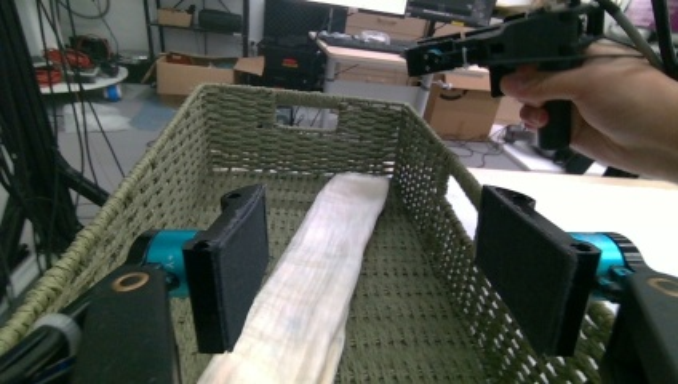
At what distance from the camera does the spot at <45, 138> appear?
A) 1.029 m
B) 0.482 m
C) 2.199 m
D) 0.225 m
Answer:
A
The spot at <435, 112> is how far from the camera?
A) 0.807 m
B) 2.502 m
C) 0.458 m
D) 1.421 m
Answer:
B
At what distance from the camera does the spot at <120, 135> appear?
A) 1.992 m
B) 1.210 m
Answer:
A
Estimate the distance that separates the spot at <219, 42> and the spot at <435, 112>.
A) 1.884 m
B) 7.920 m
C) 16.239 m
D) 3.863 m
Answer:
A
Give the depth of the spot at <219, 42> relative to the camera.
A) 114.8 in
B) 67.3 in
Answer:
A
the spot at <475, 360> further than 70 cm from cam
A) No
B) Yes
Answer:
A
